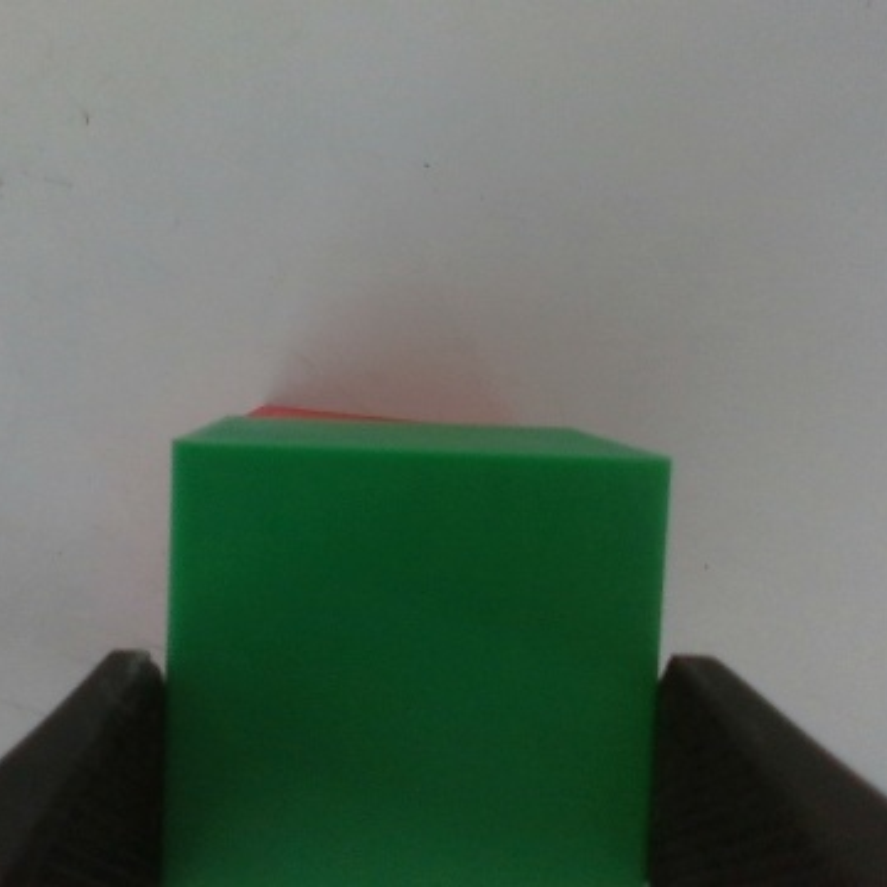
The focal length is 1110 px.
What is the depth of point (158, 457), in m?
0.210
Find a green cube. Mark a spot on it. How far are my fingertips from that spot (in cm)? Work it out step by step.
Where the fingertips would meet: pixel (404, 738), depth ≈ 11.9 cm
Green cube: pixel (422, 562), depth ≈ 11.6 cm
Forward = object depth − fingertip depth = 11.6 − 11.9 = -0.3 cm
Right of the fingertips ≈ 0.2 cm
Down from the fingertips ≈ -1.9 cm
Total distance = √(forward² + right² + down²) = √((-0.3)² + 0.2² + (-1.9)²) = 1.9 cm
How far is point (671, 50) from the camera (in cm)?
20.2
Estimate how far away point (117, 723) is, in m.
0.098
